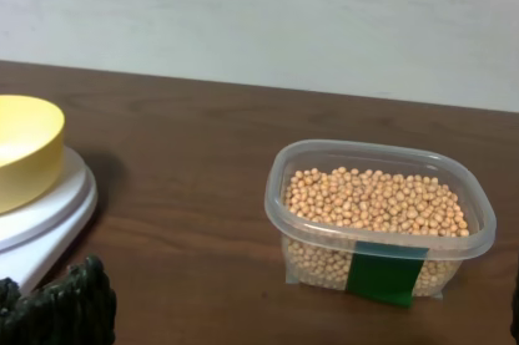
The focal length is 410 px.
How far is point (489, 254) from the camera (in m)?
0.349
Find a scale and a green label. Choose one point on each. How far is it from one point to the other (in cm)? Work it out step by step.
Scale: pixel (10, 244), depth ≈ 27.6 cm
Green label: pixel (381, 280), depth ≈ 28.2 cm
Gap in the image plane ≈ 25.7 cm
Depth gap = 28.2 − 27.6 = 0.6 cm
Distance = √(gap in the image plane² + depth gap²) = √(25.7² + 0.6²) = 25.7 cm
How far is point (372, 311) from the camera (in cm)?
28.9
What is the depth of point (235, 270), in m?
0.310
